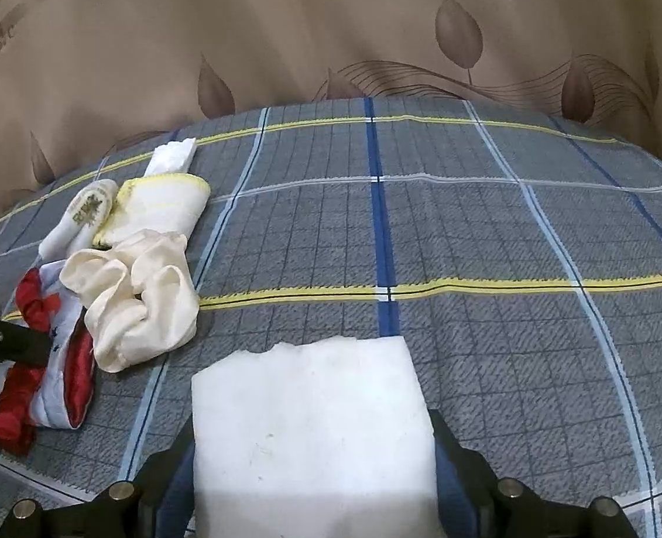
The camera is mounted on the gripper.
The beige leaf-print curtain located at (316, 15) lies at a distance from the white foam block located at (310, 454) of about 37.4 cm.
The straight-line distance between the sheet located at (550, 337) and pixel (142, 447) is 18.1 cm.
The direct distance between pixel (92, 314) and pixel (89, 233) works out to 9.1 cm.
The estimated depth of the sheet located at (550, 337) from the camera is 13.5 cm.
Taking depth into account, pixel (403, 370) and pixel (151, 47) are 40.8 cm apart.
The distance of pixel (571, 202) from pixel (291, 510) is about 25.1 cm.
